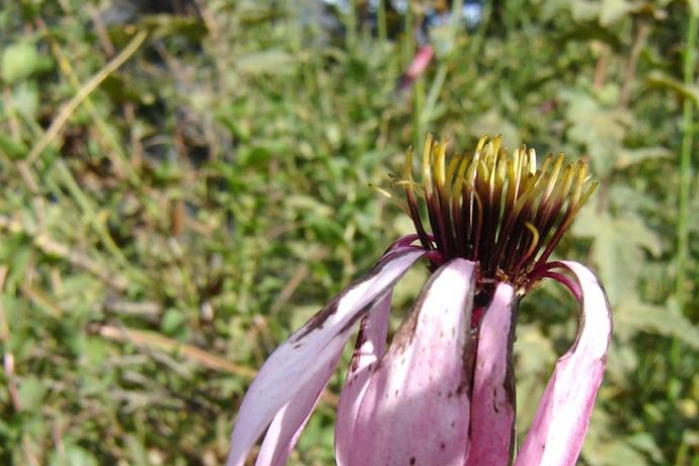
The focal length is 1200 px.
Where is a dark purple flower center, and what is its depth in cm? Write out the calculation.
Position in the image: (495, 208)
Edges: (406, 196), (574, 215)
Span in the image = √((574 − 406)² + (215 − 196)²) = 169 px
Actual span ≈ 2.4 cm
Depth = focal length × actual span / span in the image = 1200 × 2.4 / 169 = 17.0 cm
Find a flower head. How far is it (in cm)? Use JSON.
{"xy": [443, 365], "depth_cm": 14.8}
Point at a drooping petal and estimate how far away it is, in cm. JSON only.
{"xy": [551, 434], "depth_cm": 15.2}
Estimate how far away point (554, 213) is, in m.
0.17
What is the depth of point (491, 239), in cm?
17.2
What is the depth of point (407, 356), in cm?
14.9
